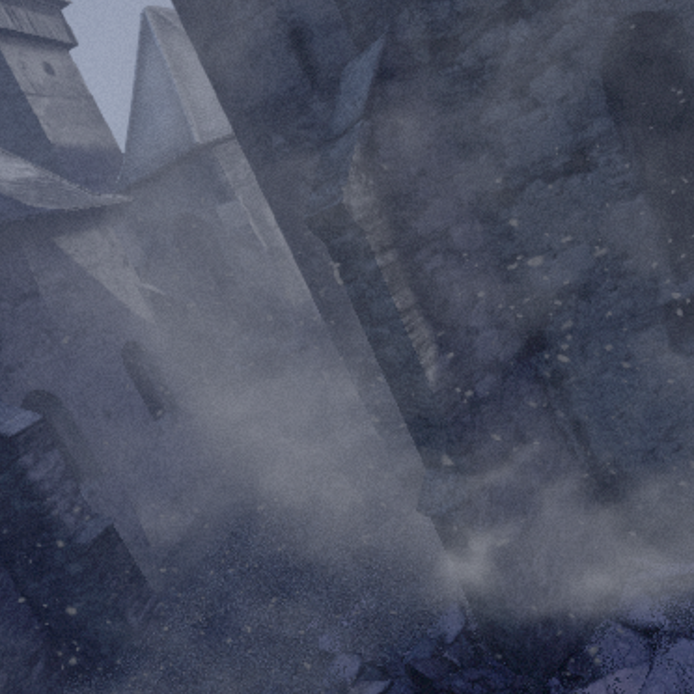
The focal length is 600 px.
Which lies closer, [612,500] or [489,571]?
[489,571]

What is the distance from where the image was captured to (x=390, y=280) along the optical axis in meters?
4.95

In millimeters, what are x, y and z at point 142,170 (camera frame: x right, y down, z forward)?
(-5069, -4510, 15248)

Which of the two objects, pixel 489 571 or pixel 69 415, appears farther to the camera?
pixel 69 415

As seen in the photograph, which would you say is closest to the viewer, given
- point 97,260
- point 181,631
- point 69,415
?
point 181,631

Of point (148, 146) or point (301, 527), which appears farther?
point (148, 146)

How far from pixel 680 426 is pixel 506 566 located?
2.24 m

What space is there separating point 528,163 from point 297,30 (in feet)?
13.8

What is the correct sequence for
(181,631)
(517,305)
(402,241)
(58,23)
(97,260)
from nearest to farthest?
(402,241), (517,305), (181,631), (97,260), (58,23)

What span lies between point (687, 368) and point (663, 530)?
178cm

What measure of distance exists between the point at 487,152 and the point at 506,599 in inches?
157

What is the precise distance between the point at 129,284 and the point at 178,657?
8579 millimetres

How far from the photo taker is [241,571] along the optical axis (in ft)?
35.9

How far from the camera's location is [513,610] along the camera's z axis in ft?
17.9

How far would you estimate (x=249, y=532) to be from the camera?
11901 millimetres

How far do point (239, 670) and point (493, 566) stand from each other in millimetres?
4202

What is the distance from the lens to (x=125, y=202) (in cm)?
1524

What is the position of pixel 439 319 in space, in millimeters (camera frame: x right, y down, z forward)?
(827, -256, 5218)

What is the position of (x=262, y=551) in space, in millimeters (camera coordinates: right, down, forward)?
(-1299, 3232, 10752)

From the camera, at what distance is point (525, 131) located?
17.1 feet

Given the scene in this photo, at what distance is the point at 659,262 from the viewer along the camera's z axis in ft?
17.5

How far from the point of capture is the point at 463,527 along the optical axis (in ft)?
17.7

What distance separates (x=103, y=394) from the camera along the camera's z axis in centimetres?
1333
